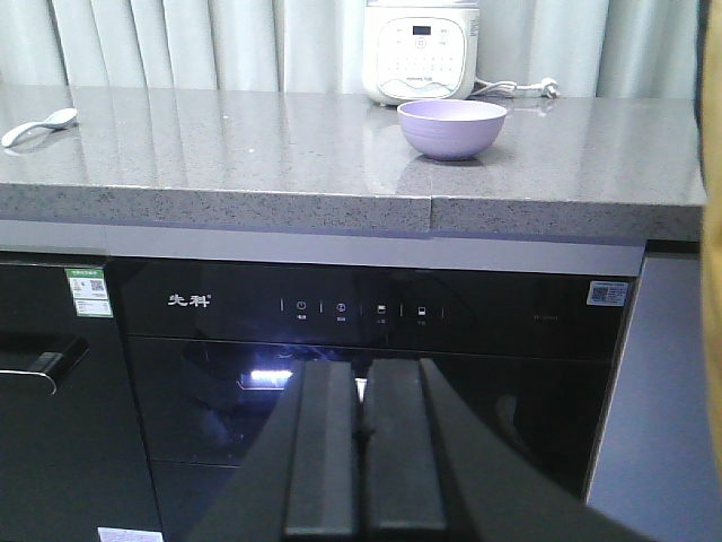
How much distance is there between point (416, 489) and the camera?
0.261ft

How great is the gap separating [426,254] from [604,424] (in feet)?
1.008

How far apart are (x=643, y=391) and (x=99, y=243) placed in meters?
0.650

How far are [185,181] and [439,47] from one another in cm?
52.4

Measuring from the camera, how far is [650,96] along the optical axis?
113.9 cm

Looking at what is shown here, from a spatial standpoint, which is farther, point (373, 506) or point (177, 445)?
point (177, 445)

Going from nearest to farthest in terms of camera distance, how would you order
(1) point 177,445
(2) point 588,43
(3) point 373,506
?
(3) point 373,506 < (1) point 177,445 < (2) point 588,43

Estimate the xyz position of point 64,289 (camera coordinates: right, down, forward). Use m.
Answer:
(-0.349, 0.043, 0.667)

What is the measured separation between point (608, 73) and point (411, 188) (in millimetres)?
739

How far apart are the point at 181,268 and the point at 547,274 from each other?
16.38 inches

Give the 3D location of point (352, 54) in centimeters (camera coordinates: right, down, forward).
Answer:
(-1.6, -40.3, 113.8)

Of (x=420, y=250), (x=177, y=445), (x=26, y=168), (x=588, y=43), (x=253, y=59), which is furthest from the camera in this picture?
(x=253, y=59)

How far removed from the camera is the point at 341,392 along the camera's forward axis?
0.102m

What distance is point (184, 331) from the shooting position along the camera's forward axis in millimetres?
691

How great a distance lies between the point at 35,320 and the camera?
0.688 m

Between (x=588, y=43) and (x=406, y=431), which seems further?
(x=588, y=43)

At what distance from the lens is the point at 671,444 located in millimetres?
680

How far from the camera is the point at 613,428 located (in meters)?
0.680

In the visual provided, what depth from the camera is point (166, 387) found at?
2.387ft

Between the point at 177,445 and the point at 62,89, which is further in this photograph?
the point at 62,89

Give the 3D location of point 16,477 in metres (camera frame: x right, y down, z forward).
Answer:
(-0.493, 0.321, 0.808)

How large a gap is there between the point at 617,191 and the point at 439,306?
226mm

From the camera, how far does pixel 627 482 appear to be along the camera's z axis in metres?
0.711
